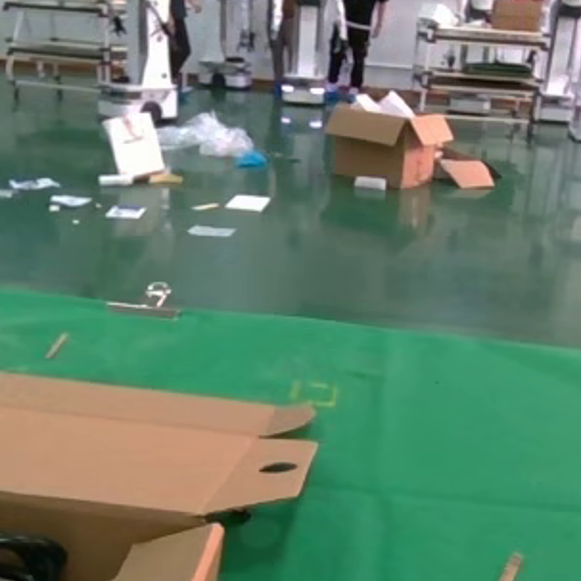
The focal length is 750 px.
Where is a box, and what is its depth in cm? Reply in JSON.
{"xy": [388, 146], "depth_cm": 396.9}
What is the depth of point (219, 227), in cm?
338.7
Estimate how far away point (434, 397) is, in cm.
62.9
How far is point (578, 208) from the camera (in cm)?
399.5
